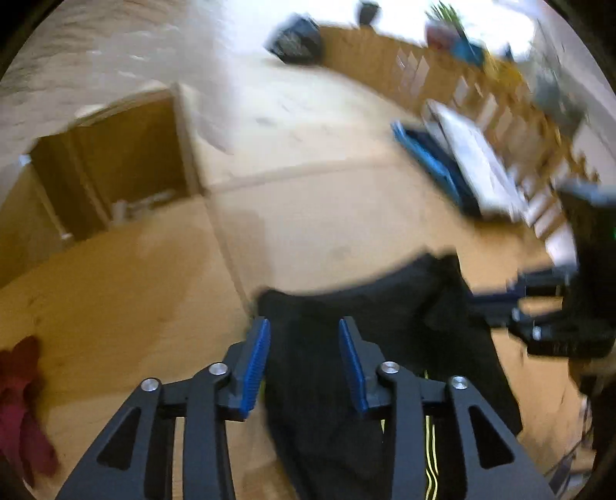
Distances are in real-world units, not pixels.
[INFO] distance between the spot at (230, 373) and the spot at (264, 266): 131 millimeters
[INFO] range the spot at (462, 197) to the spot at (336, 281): 271 millimeters
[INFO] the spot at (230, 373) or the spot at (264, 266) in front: The spot at (230, 373)
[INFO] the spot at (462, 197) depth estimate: 304 millimeters
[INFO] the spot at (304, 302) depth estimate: 182 millimeters
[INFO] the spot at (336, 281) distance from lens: 201 millimeters
